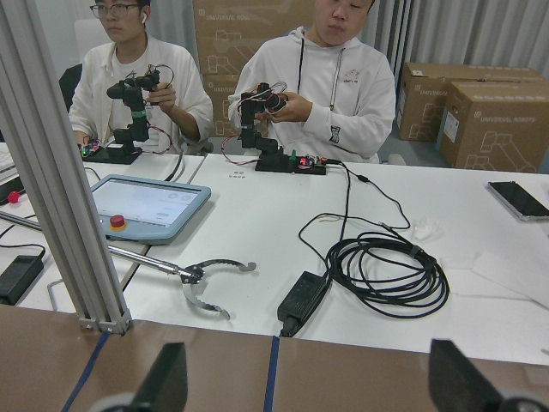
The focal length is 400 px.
Looking through the camera, the surface at (158, 389) is about 114 millimetres away.
From the surface at (362, 153) to the surface at (280, 224) it is 580 millimetres.
When the surface at (113, 393) and the surface at (362, 153) are compared by distance to the camera, the closer is the surface at (113, 393).
Between the surface at (462, 249) and the surface at (117, 106), the greater distance from the camera belongs to the surface at (117, 106).
The camera sees the surface at (280, 224) at a depth of 910 millimetres.
The Euclidean distance from the surface at (302, 65) to the surface at (158, 389) measures 1365 millimetres.
The distance from the camera to the surface at (302, 65) is 1364 millimetres.
The distance from the surface at (113, 393) to the surface at (462, 249) is 698 millimetres.
